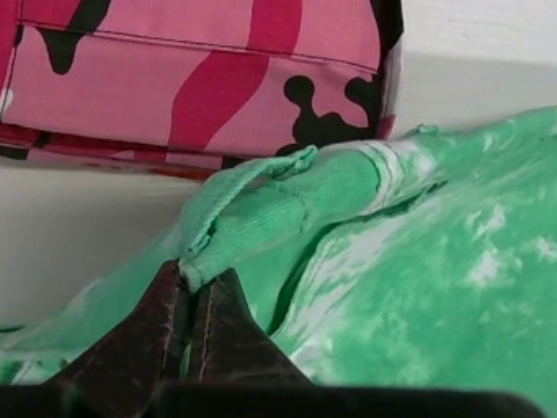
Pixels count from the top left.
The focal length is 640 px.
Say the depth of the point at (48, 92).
10.3 inches
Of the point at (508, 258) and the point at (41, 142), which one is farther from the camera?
the point at (508, 258)
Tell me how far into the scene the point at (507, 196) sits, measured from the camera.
14.0 inches
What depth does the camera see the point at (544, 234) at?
14.4 inches
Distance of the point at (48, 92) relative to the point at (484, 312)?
9.9 inches
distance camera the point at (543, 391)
14.5 inches
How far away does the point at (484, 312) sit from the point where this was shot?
14.0 inches
